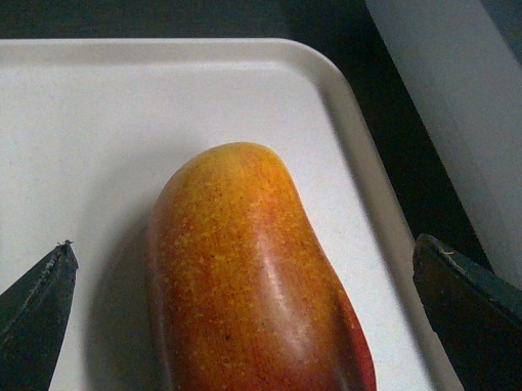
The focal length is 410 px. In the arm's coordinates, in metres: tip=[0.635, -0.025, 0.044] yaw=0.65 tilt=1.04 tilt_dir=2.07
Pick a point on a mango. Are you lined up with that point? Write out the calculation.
Mango: pixel (252, 272)
Spot straight below the gripper: (238, 264)
Error right in the image: about 0.004 m
Error up in the image: about -0.002 m
Image right, in the arm's axes = (cos(yaw), sin(yaw)) = (cos(0.65), sin(0.65)) = (0.796, 0.605)
Image up, in the arm's axes = (-sin(yaw), cos(yaw)) = (-0.605, 0.796)
Move = error right * image right + error up * image up = 0.004 * (0.796, 0.605) + (-0.002) * (-0.605, 0.796) = (0.004, 0.001) m
Target = tip + move = (0.635, -0.025) + (0.004, 0.001) = (0.639, -0.024) m
Distance to move = sqrt(0.004^2 + 0.001^2) = 0.004 m
Lined up (within 0.02 m)? 0.004 < 0.02, so yes
